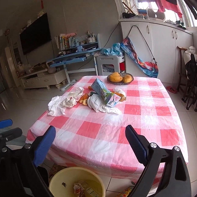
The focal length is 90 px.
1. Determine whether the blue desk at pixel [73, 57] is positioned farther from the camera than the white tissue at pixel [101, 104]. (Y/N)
Y.
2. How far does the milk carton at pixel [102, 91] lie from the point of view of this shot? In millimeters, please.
303mm.
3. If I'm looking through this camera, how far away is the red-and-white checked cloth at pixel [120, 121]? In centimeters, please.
26.1cm.
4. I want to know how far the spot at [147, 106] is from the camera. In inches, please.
11.6in.
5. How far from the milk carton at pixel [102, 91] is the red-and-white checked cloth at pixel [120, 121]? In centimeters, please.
11.2cm.
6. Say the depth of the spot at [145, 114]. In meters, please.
0.267m.
